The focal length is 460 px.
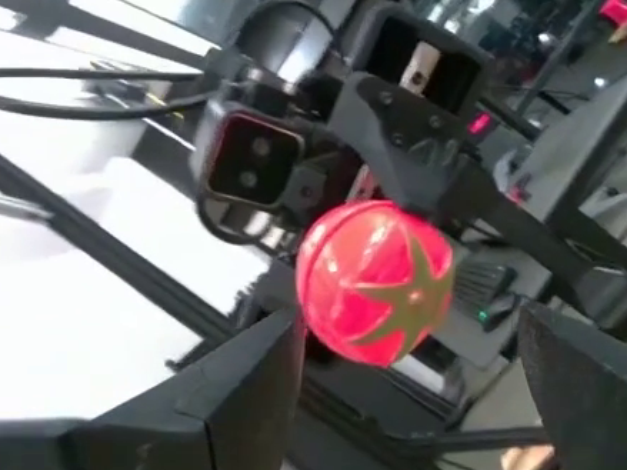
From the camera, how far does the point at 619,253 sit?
37.97 inches

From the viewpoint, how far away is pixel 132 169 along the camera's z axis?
12.486 feet

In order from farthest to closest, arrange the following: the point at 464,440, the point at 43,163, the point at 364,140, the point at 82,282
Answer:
the point at 82,282 → the point at 43,163 → the point at 464,440 → the point at 364,140

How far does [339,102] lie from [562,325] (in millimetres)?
151

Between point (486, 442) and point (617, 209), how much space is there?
2825mm

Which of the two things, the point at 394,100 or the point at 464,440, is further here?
the point at 464,440

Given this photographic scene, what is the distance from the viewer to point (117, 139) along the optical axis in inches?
137.75

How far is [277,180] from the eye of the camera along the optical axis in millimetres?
235

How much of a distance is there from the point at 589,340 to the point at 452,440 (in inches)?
23.84

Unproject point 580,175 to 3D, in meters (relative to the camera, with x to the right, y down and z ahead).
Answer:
(0.603, -0.137, 0.979)

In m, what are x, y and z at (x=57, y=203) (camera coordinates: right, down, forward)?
(-0.339, -0.042, 0.667)

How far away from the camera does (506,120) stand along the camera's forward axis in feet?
4.428

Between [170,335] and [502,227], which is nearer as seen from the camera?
[502,227]

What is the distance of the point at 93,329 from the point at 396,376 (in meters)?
2.046

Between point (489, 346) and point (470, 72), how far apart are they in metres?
0.916

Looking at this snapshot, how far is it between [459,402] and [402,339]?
3.297m

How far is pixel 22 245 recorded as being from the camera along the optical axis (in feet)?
10.031

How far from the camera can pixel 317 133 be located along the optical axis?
0.768ft

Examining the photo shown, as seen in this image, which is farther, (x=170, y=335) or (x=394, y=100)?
(x=170, y=335)

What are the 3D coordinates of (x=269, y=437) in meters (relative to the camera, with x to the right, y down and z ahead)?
(-0.007, 0.035, 0.082)

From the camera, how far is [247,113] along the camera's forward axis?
21.9 cm

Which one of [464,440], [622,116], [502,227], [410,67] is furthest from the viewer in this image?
[622,116]

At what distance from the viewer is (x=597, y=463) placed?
69 millimetres
